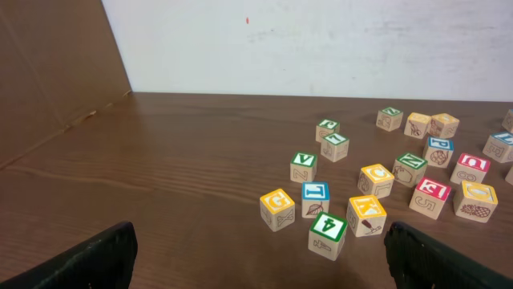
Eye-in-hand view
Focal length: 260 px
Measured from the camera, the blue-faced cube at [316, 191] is 30 cm away.
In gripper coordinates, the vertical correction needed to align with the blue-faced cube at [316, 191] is 11 cm down.
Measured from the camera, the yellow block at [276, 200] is 29 cm away.
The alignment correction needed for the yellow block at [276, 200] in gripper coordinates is 2 cm to the right and 11 cm down.
